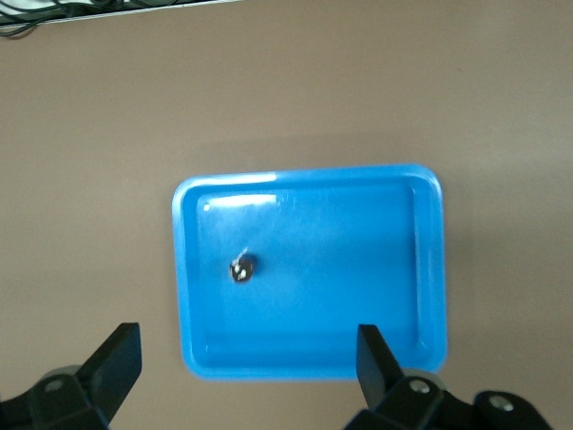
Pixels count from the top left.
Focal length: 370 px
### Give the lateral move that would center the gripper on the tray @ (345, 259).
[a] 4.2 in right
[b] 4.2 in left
[a]

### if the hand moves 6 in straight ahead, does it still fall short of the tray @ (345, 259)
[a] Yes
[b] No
[a]

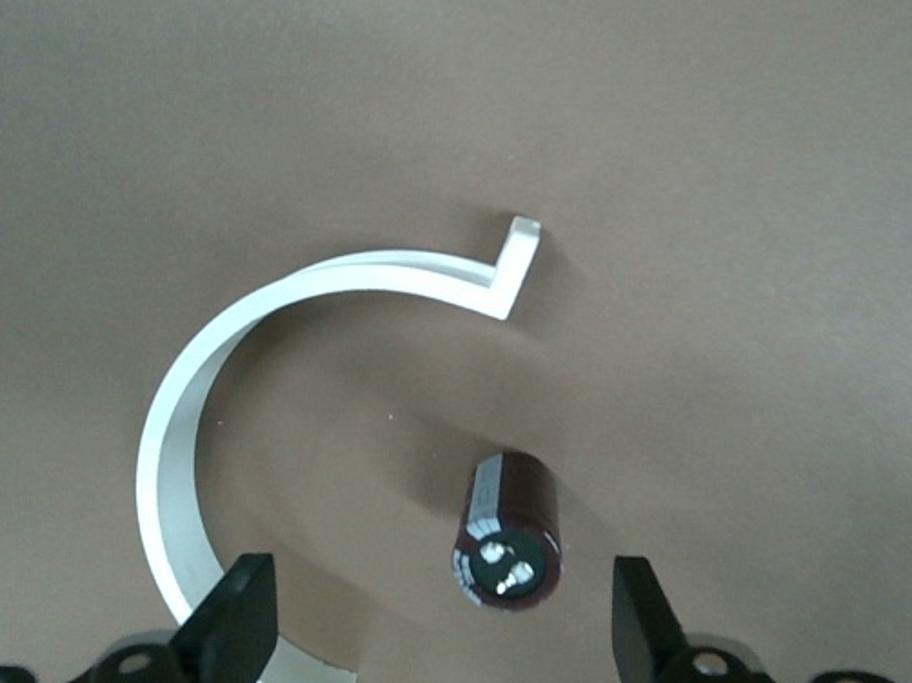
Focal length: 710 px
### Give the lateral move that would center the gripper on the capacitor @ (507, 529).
0.6 in right

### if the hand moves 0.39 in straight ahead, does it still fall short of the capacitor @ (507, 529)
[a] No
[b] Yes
[b]

